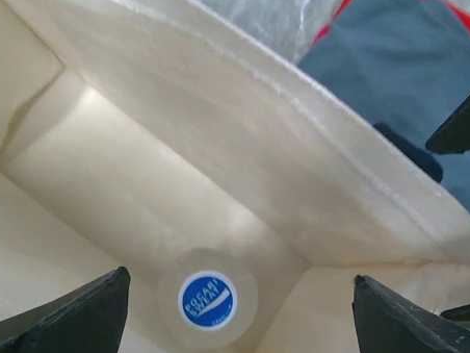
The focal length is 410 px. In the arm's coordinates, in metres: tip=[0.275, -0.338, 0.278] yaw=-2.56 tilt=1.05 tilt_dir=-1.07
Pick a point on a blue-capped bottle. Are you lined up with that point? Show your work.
Blue-capped bottle: at (208, 291)
Going straight down, the gripper lands at: (230, 287)
Error right in the picture: about -0.011 m
Error up in the picture: about -0.001 m
Picture right, in the arm's axes = (cos(yaw), sin(yaw)) = (cos(-2.56), sin(-2.56)) = (-0.836, -0.549)
Picture up, in the arm's axes = (-sin(yaw), cos(yaw)) = (0.549, -0.836)
Move = error right * picture right + error up * picture up = -0.011 * (-0.836, -0.549) + (-0.001) * (0.549, -0.836) = (0.009, 0.007) m
Target = tip + move = (0.275, -0.338) + (0.009, 0.007) = (0.284, -0.331) m
Length of the move = sqrt(0.009^2 + 0.007^2) = 0.011 m
Lined up (within 0.02 m)? 0.011 < 0.02, so yes
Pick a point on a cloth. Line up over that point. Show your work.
Cloth: at (397, 56)
Going straight down, the gripper lands at: (230, 287)
Error right in the picture: about 0.169 m
Error up in the picture: about 0.234 m
Picture right, in the arm's axes = (cos(yaw), sin(yaw)) = (cos(-2.56), sin(-2.56)) = (-0.836, -0.549)
Picture up, in the arm's axes = (-sin(yaw), cos(yaw)) = (0.549, -0.836)
Move = error right * picture right + error up * picture up = 0.169 * (-0.836, -0.549) + 0.234 * (0.549, -0.836) = (-0.013, -0.288) m
Target = tip + move = (0.275, -0.338) + (-0.013, -0.288) = (0.262, -0.626) m
Length of the move = sqrt((-0.013)^2 + (-0.288)^2) = 0.288 m
Already lined up (within 0.02 m)? 0.288 >= 0.02, so no
